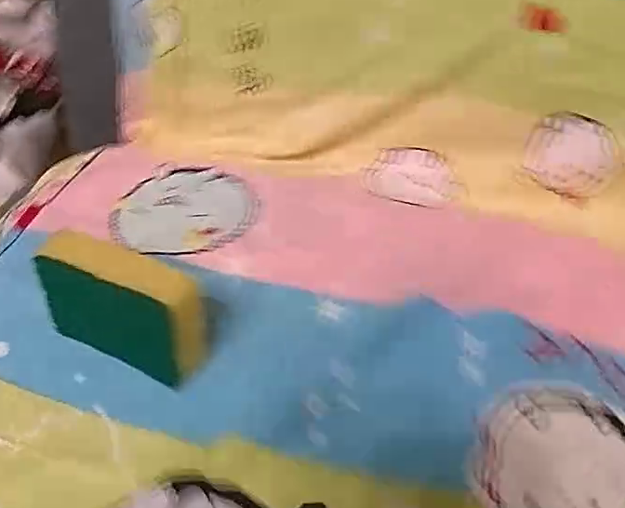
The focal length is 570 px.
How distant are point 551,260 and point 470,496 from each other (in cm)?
19.5

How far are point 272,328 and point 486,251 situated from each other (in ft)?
0.539

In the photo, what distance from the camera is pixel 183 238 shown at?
0.378m

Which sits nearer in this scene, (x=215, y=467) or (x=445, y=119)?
(x=215, y=467)

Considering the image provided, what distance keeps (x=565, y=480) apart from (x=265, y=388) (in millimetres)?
169

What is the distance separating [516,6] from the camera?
397 mm

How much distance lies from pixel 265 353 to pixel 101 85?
31.2 cm

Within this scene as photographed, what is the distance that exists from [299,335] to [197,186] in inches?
6.33

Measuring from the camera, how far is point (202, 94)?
461mm

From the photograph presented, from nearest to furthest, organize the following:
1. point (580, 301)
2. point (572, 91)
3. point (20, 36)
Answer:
point (580, 301) < point (572, 91) < point (20, 36)

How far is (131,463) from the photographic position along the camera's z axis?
25.6cm

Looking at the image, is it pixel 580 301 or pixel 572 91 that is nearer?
pixel 580 301

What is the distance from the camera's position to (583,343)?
0.329 meters

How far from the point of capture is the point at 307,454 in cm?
26.9

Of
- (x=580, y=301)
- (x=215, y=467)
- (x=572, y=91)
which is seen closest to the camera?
(x=215, y=467)

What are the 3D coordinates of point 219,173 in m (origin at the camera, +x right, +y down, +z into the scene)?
(-0.070, -0.063, 0.440)

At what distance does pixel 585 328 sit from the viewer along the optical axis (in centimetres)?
33.9

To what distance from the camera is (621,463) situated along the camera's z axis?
26.5 centimetres

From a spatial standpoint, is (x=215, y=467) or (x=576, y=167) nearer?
(x=215, y=467)

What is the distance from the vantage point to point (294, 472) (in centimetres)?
26.2

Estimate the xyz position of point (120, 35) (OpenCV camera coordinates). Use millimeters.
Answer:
(-149, -191, 444)

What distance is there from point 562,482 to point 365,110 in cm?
30.4

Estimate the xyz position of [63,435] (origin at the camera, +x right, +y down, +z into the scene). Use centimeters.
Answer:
(-12.7, 9.3, 26.4)
